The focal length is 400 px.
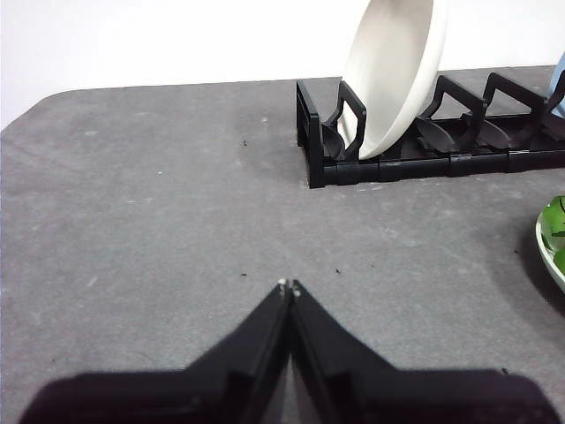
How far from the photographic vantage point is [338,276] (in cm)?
30.7

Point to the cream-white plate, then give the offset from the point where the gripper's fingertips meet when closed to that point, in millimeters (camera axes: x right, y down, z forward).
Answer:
[388,71], offset (107, -178, 297)

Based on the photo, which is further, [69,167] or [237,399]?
[69,167]

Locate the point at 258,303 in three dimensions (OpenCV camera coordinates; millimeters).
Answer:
(-22, 65, 286)

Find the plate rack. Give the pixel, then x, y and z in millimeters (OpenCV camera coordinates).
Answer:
[423,154], at (152, -66, 454)

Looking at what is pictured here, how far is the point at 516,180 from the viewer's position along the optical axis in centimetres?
41.8

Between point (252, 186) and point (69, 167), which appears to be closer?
point (252, 186)

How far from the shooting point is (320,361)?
81 millimetres

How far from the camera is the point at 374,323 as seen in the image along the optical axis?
26.9 cm

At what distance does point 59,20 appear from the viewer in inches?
26.16

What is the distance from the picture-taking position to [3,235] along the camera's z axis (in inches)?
14.20

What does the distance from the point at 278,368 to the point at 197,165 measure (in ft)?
1.271

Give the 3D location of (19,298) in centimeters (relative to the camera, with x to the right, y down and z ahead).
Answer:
(-19.9, 6.3, 29.7)

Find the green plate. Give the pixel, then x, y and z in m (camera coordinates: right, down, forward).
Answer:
(551, 251), at (0.192, 0.028, 0.295)

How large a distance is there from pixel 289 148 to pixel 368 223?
179 mm

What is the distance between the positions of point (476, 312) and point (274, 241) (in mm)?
162

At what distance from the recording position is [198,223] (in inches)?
14.52

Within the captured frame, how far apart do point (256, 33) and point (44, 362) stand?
0.618 metres

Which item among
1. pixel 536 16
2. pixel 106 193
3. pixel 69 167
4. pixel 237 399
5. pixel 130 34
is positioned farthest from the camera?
pixel 536 16

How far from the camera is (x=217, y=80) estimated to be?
742mm
